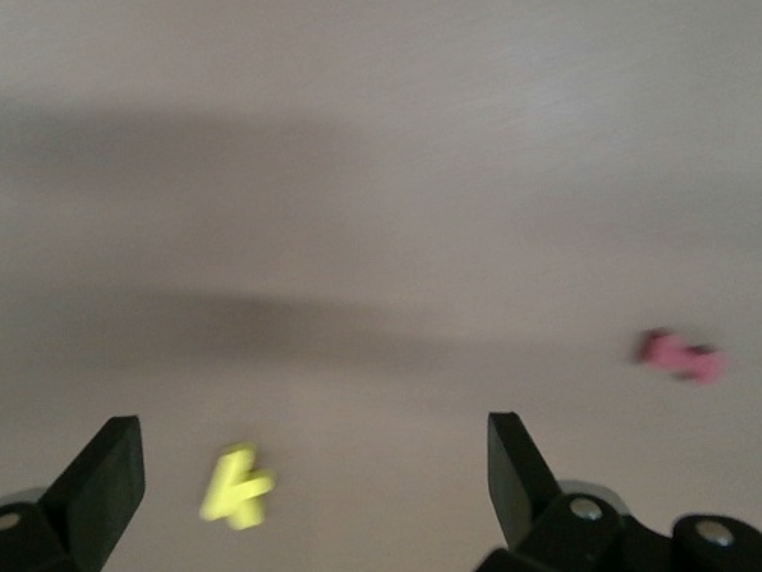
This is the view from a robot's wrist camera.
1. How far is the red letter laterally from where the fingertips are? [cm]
right by 15.8
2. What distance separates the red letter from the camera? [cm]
26.3
